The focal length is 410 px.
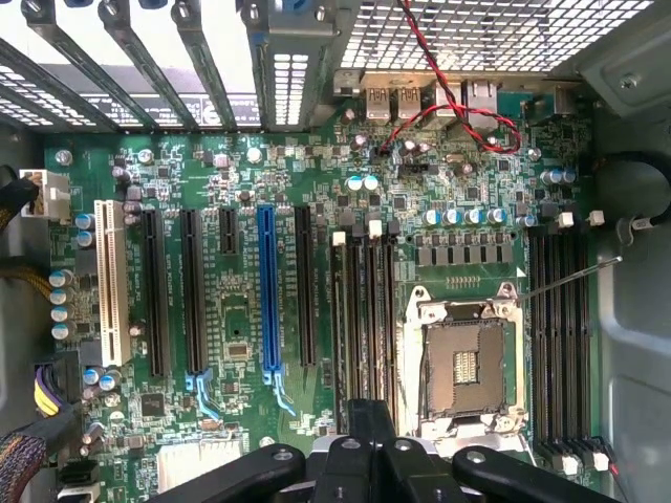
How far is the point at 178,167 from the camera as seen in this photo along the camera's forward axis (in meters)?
0.228

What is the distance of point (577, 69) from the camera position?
0.689 ft

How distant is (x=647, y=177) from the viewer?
0.226m

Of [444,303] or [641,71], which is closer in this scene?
[641,71]

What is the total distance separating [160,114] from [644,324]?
288 millimetres

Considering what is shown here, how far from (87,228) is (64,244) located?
1.7 centimetres

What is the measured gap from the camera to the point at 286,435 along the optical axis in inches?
9.40

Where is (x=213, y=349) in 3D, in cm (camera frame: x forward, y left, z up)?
(23.3, 6.9, -5.3)

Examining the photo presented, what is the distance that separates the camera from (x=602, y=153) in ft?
0.824

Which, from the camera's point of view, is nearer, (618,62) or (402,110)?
(618,62)

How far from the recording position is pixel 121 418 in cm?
22.6

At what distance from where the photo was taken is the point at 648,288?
0.762 ft

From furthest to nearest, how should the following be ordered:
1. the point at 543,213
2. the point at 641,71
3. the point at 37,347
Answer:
the point at 543,213
the point at 37,347
the point at 641,71

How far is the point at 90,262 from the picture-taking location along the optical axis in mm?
217

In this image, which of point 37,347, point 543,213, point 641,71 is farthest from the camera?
point 543,213

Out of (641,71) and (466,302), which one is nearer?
(641,71)

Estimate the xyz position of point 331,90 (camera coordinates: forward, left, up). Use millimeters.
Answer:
(221, 2, 89)

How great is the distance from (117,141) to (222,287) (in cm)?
9.7

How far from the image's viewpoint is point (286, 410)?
23.9cm

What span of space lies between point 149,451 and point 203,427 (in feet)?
0.106

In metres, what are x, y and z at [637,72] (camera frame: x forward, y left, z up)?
(0.181, -0.135, 0.082)

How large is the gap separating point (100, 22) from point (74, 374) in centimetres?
17.7

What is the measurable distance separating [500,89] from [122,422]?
0.282 meters
